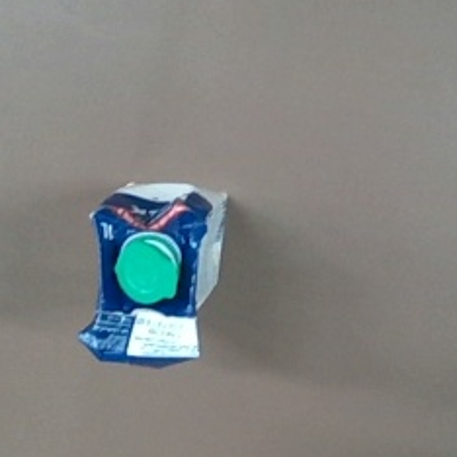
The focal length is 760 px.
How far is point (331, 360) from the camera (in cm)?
58.1
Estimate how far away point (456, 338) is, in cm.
57.6
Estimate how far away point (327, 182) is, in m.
0.558
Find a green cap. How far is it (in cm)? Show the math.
Position in the image: (147, 266)
Edges: (148, 233), (148, 303)
Span in pixels = 303 - 233 = 70 px
True span ≈ 3.4 cm
Distance from the camera = focal length · true span / span in pixels = 760 · 3.4 / 70 = 36.9 cm
